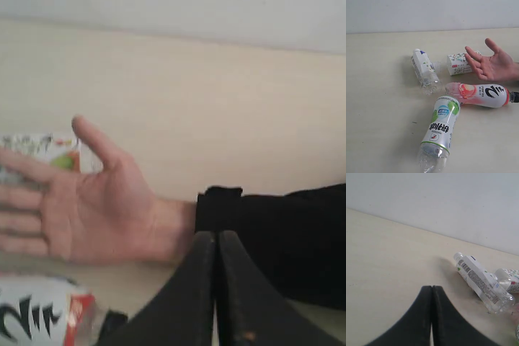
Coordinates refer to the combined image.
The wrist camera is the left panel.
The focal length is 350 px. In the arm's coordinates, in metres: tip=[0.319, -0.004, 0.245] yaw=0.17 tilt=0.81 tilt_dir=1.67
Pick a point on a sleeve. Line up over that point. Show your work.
Sleeve: pixel (331, 231)
Spot straight below the gripper: (188, 307)
Gap right in the picture: about 0.127 m
Gap up in the picture: about 0.064 m
Picture right, in the arm's axes = (cos(yaw), sin(yaw)) = (cos(0.17), sin(0.17)) = (0.986, 0.169)
Picture up, in the arm's axes = (-sin(yaw), cos(yaw)) = (-0.169, 0.986)
Move = gap right * picture right + gap up * picture up = 0.127 * (0.986, 0.169) + 0.064 * (-0.169, 0.986) = (0.114, 0.085) m
Target = tip + move = (0.319, -0.004) + (0.114, 0.085) = (0.433, 0.081) m
Length of the move = sqrt(0.114^2 + 0.085^2) = 0.142 m
Lined up already (within 0.02 m)? 0.142 >= 0.02, so no
